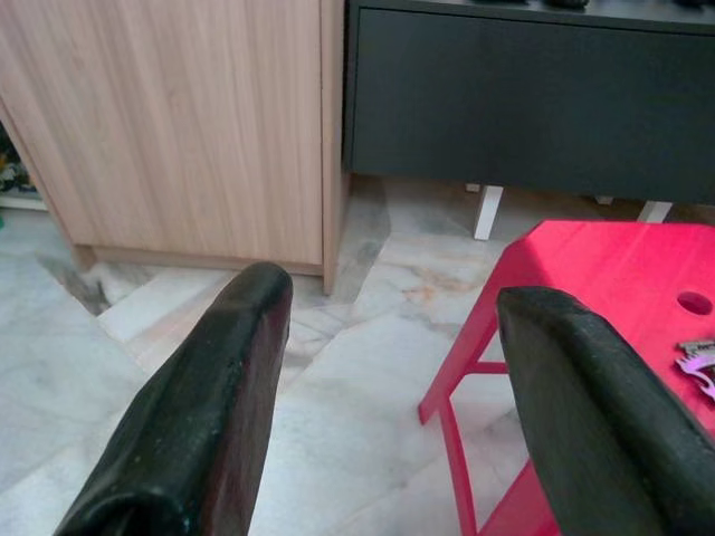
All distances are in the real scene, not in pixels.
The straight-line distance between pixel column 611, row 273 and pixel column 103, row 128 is 0.812 m.
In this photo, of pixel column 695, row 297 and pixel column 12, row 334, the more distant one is pixel column 12, row 334.
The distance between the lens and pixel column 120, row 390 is 0.809 m.
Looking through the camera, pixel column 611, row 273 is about 0.445 m away.
